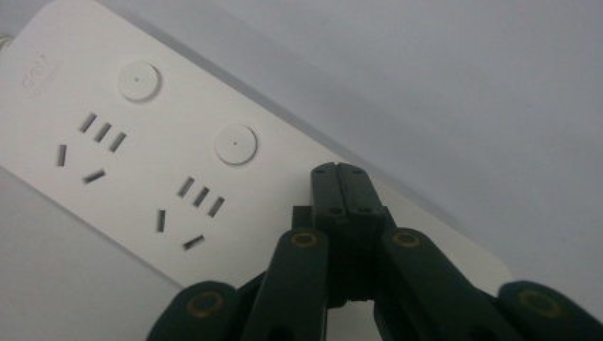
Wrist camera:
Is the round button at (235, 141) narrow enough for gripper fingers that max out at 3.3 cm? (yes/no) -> yes
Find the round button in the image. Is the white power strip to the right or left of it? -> left
